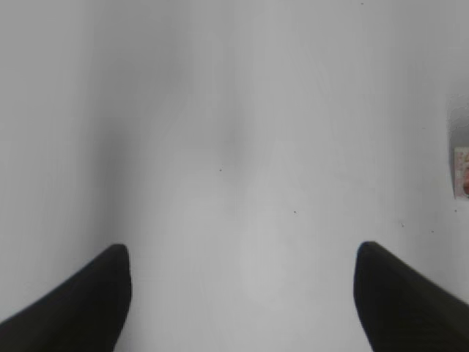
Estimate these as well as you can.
(1) Tell me how much farther the gripper must advance to line up with the bottle at column 462, row 172.
[a] 18.4 inches [b] 8.8 inches
Solution: b
(2) Where is the bottle at column 462, row 172 left-right relative to the gripper fingers, and how far?
[a] right: 8.4 inches [b] left: 8.4 inches
Solution: a
